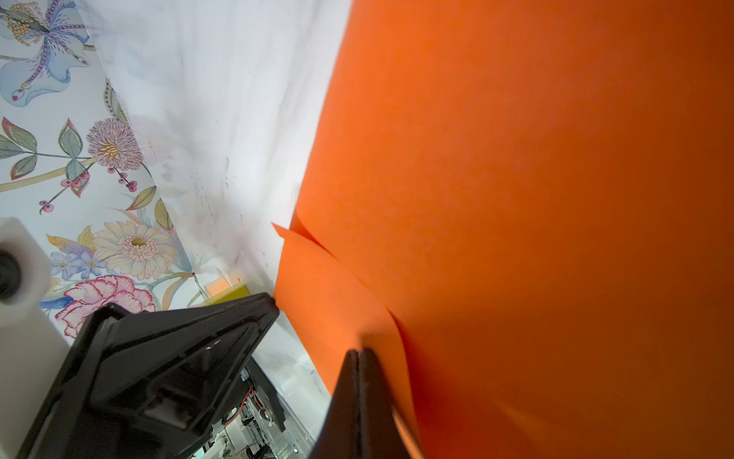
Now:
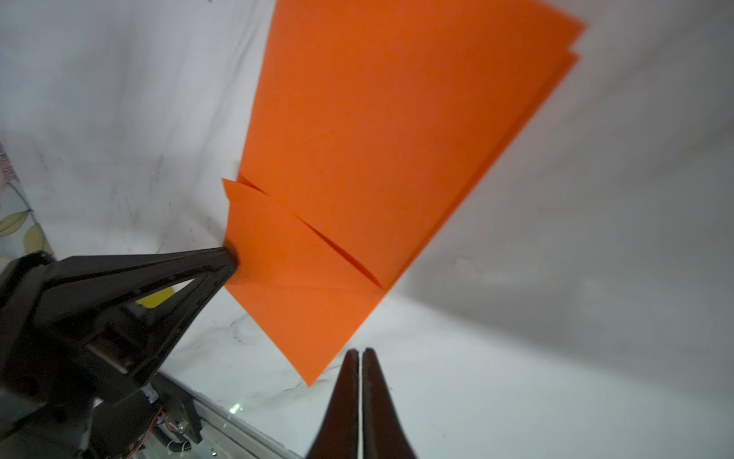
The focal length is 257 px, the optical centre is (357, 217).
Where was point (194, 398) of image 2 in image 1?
[277, 392]
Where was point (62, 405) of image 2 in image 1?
out of view
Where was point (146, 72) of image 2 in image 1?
[199, 39]
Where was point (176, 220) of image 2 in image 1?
[249, 237]
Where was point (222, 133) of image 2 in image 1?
[296, 136]
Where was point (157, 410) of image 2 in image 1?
[248, 388]
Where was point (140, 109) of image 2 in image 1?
[201, 94]
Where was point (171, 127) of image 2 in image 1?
[232, 121]
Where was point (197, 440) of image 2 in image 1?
[281, 428]
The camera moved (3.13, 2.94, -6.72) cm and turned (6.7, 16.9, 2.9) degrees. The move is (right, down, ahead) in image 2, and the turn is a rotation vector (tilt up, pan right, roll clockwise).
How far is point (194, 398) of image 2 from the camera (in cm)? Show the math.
Match in image 1: (277, 392)
Lens distortion: small, but non-square pixels can throw off triangulation
Depth ≈ 30.4 cm
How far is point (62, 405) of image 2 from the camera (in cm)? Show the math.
Match in image 1: out of view, so can't triangulate
Depth ≈ 12.0 cm
